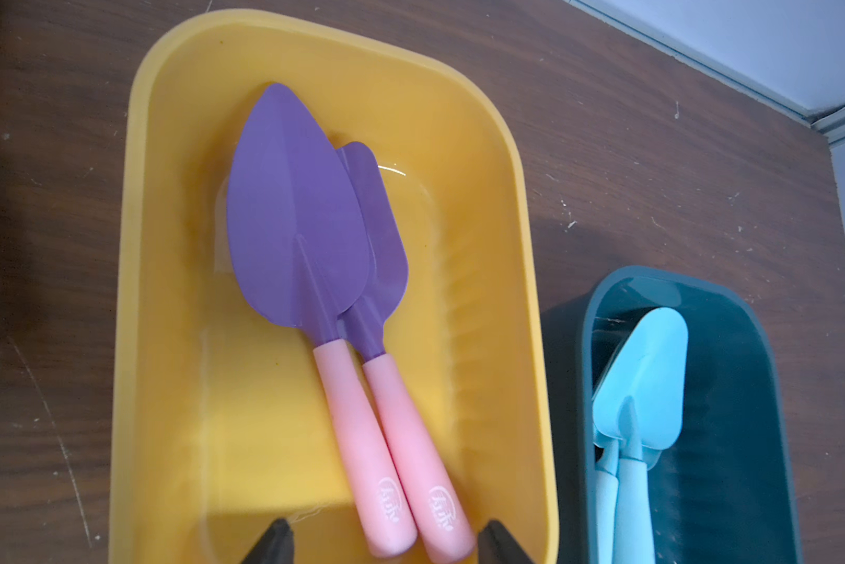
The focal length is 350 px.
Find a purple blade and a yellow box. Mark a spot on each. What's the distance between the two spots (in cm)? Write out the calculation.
Purple blade: pixel (300, 252), depth ≈ 17.3 cm
Yellow box: pixel (227, 460), depth ≈ 17.1 cm
Offset across the image ≈ 10.1 cm
Depth offset = 17.3 - 17.1 = 0.2 cm
Distance = √(offset across the image² + depth offset²) = √(10.1² + 0.2²) = 10.1 cm
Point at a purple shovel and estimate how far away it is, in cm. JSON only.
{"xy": [442, 525], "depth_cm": 15.6}
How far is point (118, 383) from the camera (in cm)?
10.8
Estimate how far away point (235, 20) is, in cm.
13.9
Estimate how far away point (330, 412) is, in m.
0.178
